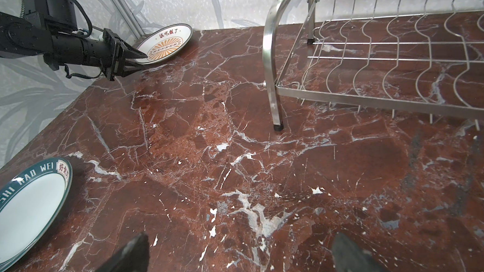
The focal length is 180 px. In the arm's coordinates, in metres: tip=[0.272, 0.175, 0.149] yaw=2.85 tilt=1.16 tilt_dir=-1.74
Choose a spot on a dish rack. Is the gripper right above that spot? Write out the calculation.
Dish rack: pixel (435, 75)
Going straight down, the gripper lands at: (274, 270)
Gap right in the image ~ 0.274 m
Gap up in the image ~ 0.232 m
Image right, in the arm's axes = (cos(yaw), sin(yaw)) = (cos(2.85), sin(2.85)) = (-0.958, 0.287)
Image up, in the arm's axes = (-sin(yaw), cos(yaw)) = (-0.287, -0.958)
Move = gap right * image right + gap up * image up = 0.274 * (-0.958, 0.287) + 0.232 * (-0.287, -0.958) = (-0.329, -0.144) m
Target = tip + move = (0.272, 0.175) + (-0.329, -0.144) = (-0.057, 0.031) m
Distance to move = sqrt((-0.329)**2 + (-0.144)**2) = 0.359 m
Lined up (within 0.02 m)? 0.359 >= 0.02, so no
